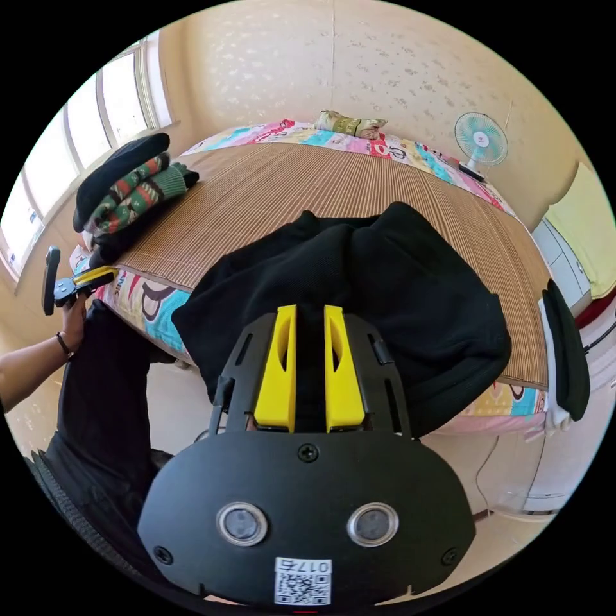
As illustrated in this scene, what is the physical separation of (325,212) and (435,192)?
53.4cm

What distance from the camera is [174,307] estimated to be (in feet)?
0.89

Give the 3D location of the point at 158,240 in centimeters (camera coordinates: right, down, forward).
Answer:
(-39.4, -19.4, 34.8)

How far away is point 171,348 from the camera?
293 mm

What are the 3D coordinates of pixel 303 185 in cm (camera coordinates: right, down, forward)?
(-1.9, -39.4, 46.8)

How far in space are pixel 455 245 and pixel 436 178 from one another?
0.58m

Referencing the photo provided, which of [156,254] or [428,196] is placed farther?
[428,196]

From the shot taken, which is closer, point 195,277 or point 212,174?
point 195,277

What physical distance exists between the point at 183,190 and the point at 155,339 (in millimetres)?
471

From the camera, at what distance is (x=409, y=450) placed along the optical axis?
4.3 cm

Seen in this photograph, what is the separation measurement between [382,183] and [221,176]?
1.904ft

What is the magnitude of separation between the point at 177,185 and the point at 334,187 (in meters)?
0.49

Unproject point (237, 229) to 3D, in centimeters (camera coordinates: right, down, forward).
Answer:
(-16.3, -19.3, 36.3)

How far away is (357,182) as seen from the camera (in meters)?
0.48

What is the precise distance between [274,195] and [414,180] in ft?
1.88

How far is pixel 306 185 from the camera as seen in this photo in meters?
0.47

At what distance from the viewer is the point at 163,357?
63.3 centimetres

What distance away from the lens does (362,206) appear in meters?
0.42

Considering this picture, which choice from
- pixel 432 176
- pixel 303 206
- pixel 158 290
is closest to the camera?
pixel 158 290

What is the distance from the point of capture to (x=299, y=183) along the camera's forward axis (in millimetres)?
474

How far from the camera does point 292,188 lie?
45.6 cm

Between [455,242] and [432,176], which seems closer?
[455,242]

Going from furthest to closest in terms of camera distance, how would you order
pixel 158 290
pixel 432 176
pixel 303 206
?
pixel 432 176 → pixel 303 206 → pixel 158 290
